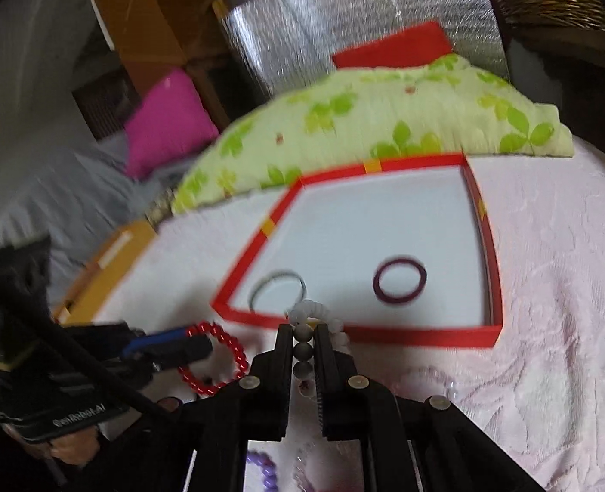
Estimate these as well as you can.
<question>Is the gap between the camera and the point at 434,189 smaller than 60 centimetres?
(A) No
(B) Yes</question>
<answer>B</answer>
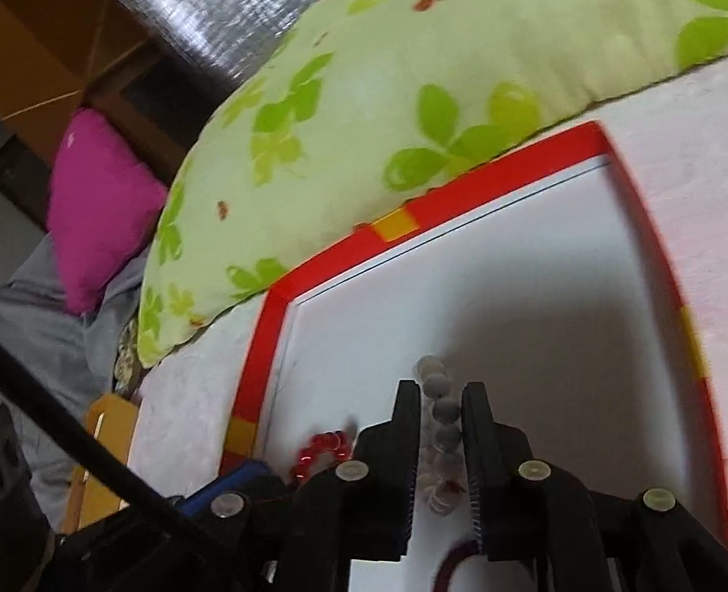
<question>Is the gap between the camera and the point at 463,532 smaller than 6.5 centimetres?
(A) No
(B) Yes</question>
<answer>A</answer>
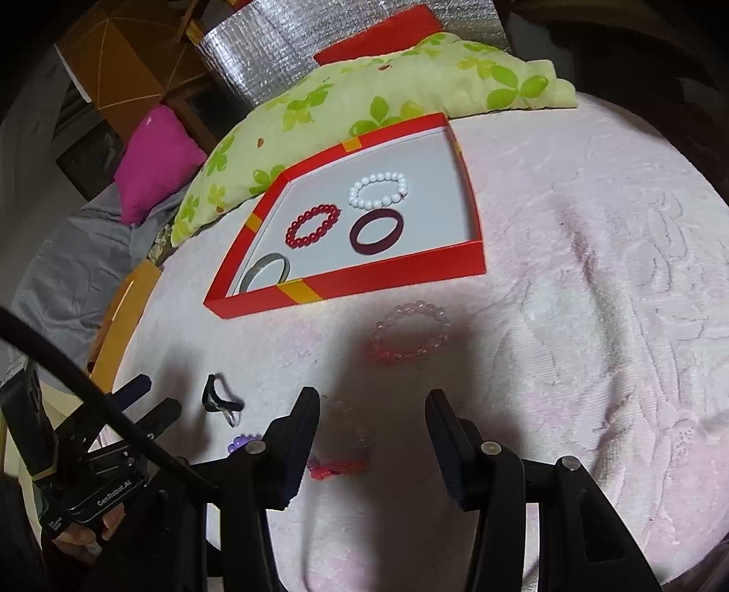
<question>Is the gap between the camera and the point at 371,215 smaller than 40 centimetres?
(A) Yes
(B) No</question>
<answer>A</answer>
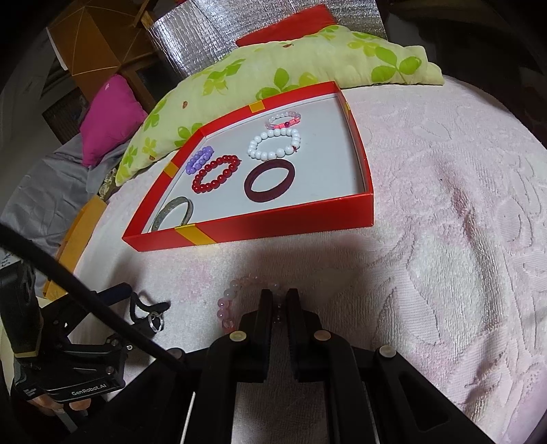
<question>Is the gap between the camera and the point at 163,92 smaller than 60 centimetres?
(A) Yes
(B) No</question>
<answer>B</answer>
